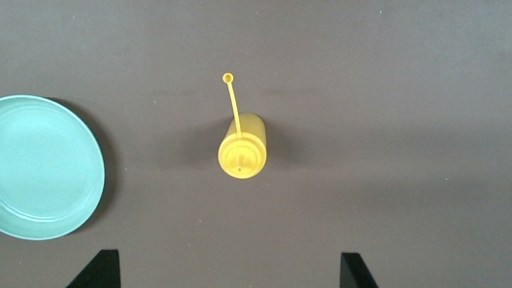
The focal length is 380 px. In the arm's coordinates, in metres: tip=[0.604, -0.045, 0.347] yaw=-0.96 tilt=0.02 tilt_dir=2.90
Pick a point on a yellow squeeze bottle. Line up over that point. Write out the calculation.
Yellow squeeze bottle: pixel (243, 145)
Going straight down, the gripper lands at: (247, 159)
Gap right in the picture ~ -0.004 m
Gap up in the picture ~ 0.013 m
Picture right, in the arm's axes = (cos(yaw), sin(yaw)) = (cos(-0.96), sin(-0.96)) = (0.574, -0.819)
Picture up, in the arm's axes = (-sin(yaw), cos(yaw)) = (0.819, 0.574)
Move = gap right * picture right + gap up * picture up = -0.004 * (0.574, -0.819) + 0.013 * (0.819, 0.574) = (0.008, 0.011) m
Goal = tip + move = (0.604, -0.045) + (0.008, 0.011) = (0.612, -0.034) m
Length of the move = sqrt(0.008**2 + 0.011**2) = 0.014 m
Lined up before moving (within 0.02 m)? 0.014 < 0.02, so yes
